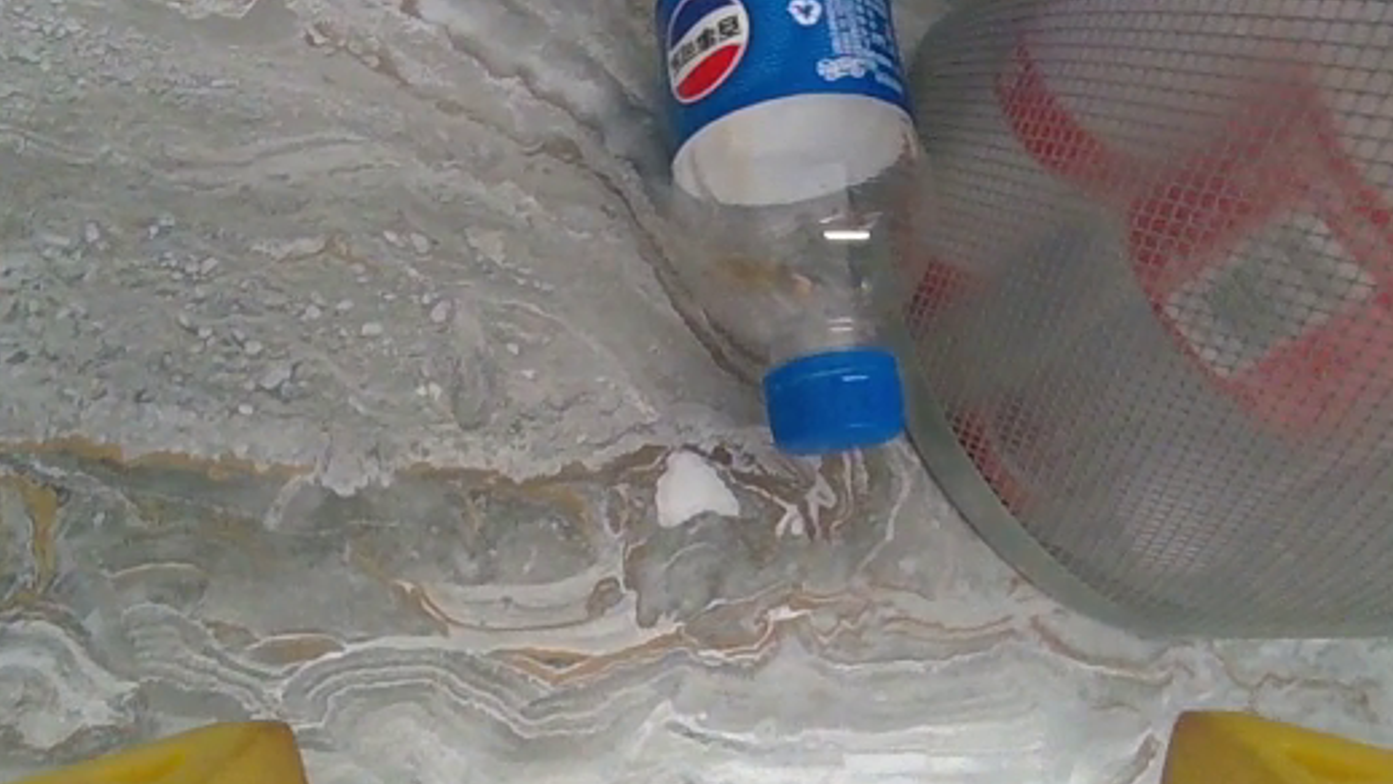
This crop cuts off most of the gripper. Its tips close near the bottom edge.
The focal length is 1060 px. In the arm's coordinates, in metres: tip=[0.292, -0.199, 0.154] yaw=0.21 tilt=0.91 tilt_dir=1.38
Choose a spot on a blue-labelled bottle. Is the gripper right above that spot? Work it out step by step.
Blue-labelled bottle: pixel (779, 44)
Spot straight below the gripper: (421, 778)
Gap right in the picture ~ 0.051 m
Gap up in the picture ~ 0.154 m
Picture right, in the arm's axes = (cos(yaw), sin(yaw)) = (cos(0.21), sin(0.21)) = (0.978, 0.208)
Picture up, in the arm's axes = (-sin(yaw), cos(yaw)) = (-0.208, 0.978)
Move = gap right * picture right + gap up * picture up = 0.051 * (0.978, 0.208) + 0.154 * (-0.208, 0.978) = (0.018, 0.161) m
Target = tip + move = (0.292, -0.199) + (0.018, 0.161) = (0.310, -0.038) m
Distance to move = sqrt(0.018**2 + 0.161**2) = 0.162 m
Lined up (within 0.02 m)? 0.162 >= 0.02, so no
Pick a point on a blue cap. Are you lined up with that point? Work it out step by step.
Blue cap: pixel (836, 401)
Spot straight below the gripper: (421, 778)
Gap right in the picture ~ 0.073 m
Gap up in the picture ~ 0.079 m
Picture right, in the arm's axes = (cos(yaw), sin(yaw)) = (cos(0.21), sin(0.21)) = (0.978, 0.208)
Picture up, in the arm's axes = (-sin(yaw), cos(yaw)) = (-0.208, 0.978)
Move = gap right * picture right + gap up * picture up = 0.073 * (0.978, 0.208) + 0.079 * (-0.208, 0.978) = (0.055, 0.092) m
Target = tip + move = (0.292, -0.199) + (0.055, 0.092) = (0.347, -0.107) m
Distance to move = sqrt(0.055**2 + 0.092**2) = 0.107 m
Lined up (within 0.02 m)? 0.107 >= 0.02, so no
